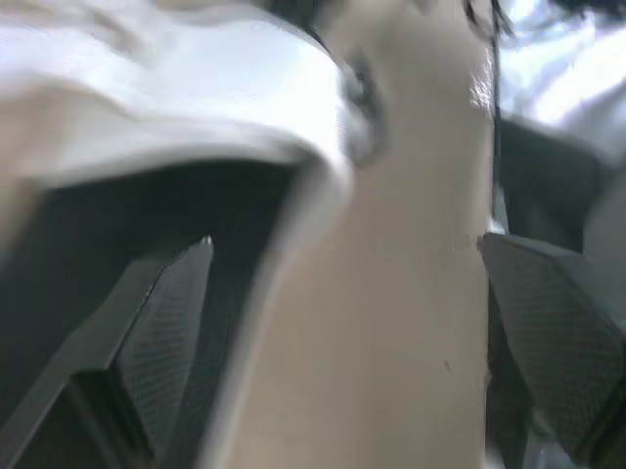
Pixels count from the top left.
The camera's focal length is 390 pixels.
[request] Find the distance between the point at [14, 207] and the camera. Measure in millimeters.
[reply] I'd say 137 millimeters.
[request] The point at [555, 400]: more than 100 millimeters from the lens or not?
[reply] nope
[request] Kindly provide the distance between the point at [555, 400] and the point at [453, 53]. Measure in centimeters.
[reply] 34.0 centimeters
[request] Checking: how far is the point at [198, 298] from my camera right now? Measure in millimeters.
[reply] Roughly 93 millimeters from the viewpoint.
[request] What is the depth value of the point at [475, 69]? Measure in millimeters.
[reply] I'd estimate 345 millimeters.
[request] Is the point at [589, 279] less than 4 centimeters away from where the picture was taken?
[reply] nope
